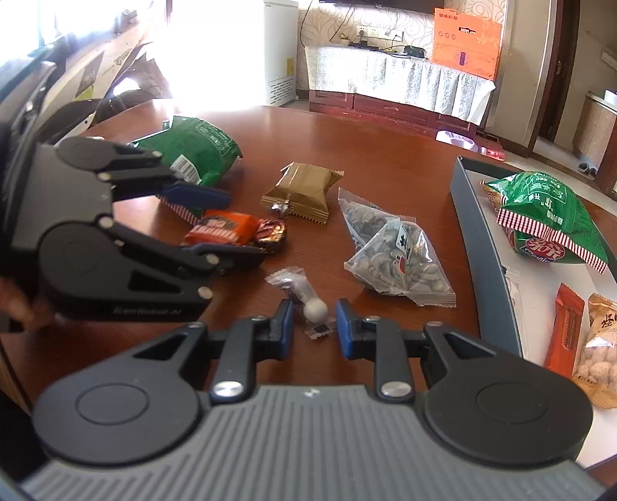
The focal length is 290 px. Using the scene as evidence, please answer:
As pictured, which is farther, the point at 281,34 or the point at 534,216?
the point at 281,34

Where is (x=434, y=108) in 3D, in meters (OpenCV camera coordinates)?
(0.808, -0.872, 1.646)

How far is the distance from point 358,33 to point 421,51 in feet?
1.824

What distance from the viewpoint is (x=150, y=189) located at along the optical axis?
0.180 metres

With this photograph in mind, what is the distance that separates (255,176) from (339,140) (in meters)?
0.154

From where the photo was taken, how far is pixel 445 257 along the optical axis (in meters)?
0.225

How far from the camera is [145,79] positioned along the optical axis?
1.149 metres

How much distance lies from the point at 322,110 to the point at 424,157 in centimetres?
189.4

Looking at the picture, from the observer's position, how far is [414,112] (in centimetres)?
175.1

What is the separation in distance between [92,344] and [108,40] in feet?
4.403

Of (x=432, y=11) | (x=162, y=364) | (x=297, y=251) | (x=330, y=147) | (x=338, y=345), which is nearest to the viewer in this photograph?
(x=162, y=364)

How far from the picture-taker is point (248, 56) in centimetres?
176.7

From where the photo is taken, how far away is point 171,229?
247 millimetres

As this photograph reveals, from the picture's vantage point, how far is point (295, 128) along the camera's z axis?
44.6 cm

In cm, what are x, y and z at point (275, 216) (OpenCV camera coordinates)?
(-3.5, -2.2, 26.2)

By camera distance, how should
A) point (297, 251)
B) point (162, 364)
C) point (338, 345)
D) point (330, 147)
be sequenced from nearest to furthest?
point (162, 364)
point (338, 345)
point (297, 251)
point (330, 147)

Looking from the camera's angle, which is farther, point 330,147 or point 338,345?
point 330,147

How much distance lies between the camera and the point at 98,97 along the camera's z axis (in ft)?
2.854

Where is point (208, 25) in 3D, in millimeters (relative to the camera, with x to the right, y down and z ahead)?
(-826, -1690, 1674)

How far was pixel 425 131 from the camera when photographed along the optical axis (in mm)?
1798

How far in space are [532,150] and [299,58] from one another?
217.5cm

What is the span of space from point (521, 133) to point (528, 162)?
24.2cm

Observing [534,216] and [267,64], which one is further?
[267,64]
